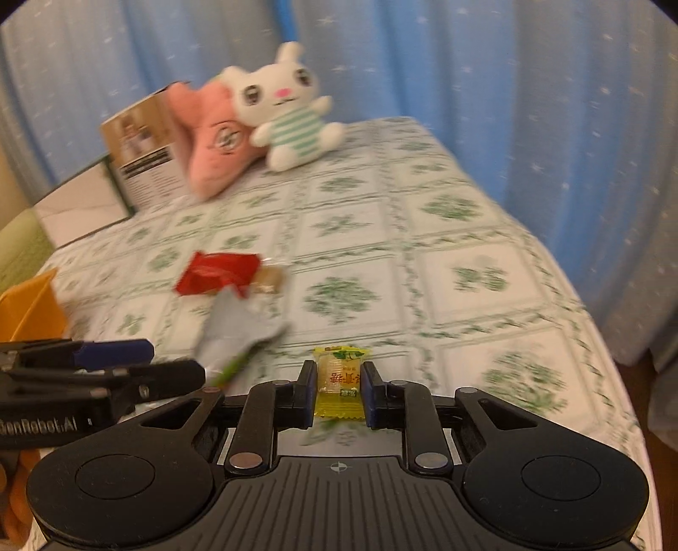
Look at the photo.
I need to know: is the spot at pixel <304, 276> over 200 millimetres from the camera?
Answer: Yes
I need to know: is the spot at pixel <486, 334> over 94 millimetres from the camera?
Answer: Yes
I need to know: is the spot at pixel <369, 115> over 300 millimetres from the camera?
Answer: Yes
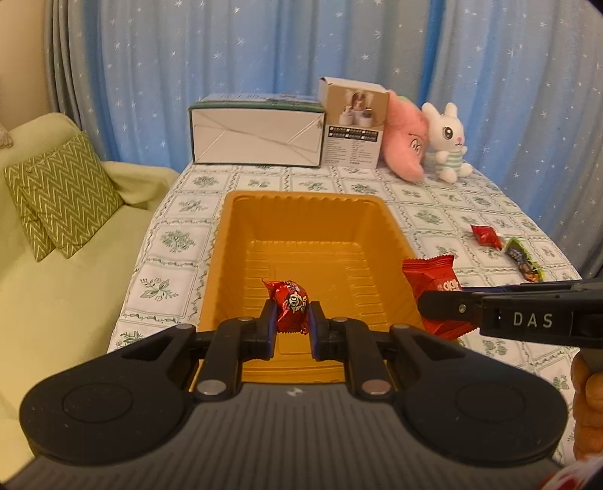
I need to know: is the spot at pixel <473, 208> over 800 millimetres from the camera?
Answer: No
I need to know: is the spot at pixel <302, 152> over 300 millimetres from the camera?
Answer: Yes
I need to know: is the spot at pixel <404, 133> over 1000 millimetres from the camera?
Answer: No
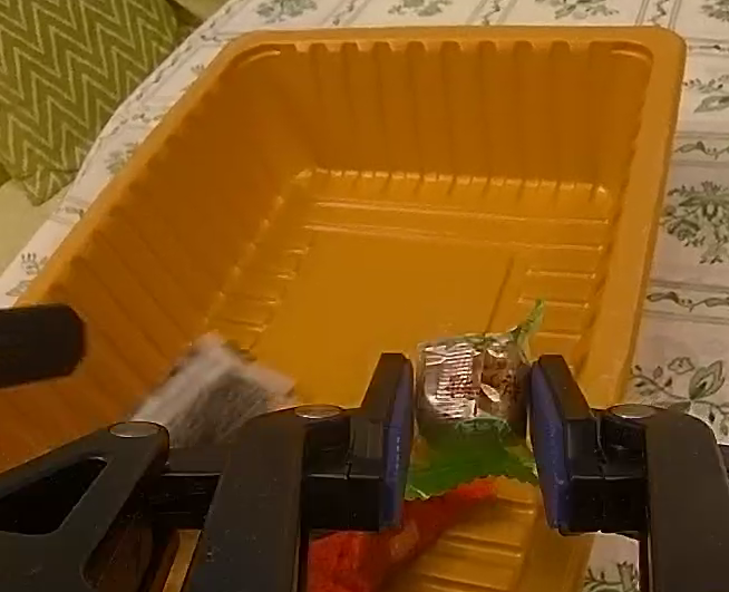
I need to know: is the spot at pixel <302, 195> over 220 millimetres from the camera?
Answer: Yes
I need to know: is the spot at pixel <433, 9> over 300 millimetres from the camera?
Answer: Yes
I need to know: is the spot at pixel <23, 191> over 700 millimetres from the camera?
Answer: Yes
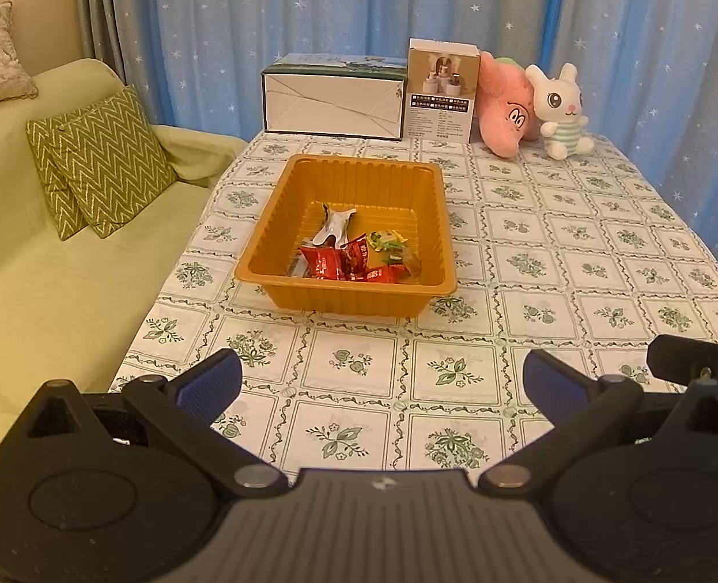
I need to know: is the spot at pixel <468, 449> over 190 millimetres from the camera?
Answer: Yes
I need to know: is the spot at pixel <223, 19> over 500 millimetres from the camera?
Answer: Yes
I need to know: is the spot at pixel <535, 189> over 930 millimetres from the camera?
Answer: No
